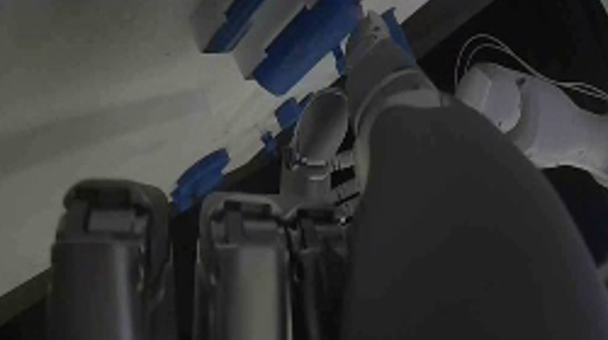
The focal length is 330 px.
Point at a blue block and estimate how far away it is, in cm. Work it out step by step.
Position in the image: (319, 30)
Edge pixels: (292, 21), (326, 55)
Apparent size = sqrt((326 - 292)^2 + (55 - 21)^2) = 48 px
Actual size: about 2.1 cm
Distance from the camera = focal length * actual size / apparent size = 330 * 2.1 / 48 = 14.4 cm
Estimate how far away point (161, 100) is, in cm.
15.7
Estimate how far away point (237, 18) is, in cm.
11.9
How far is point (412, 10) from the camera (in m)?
0.34
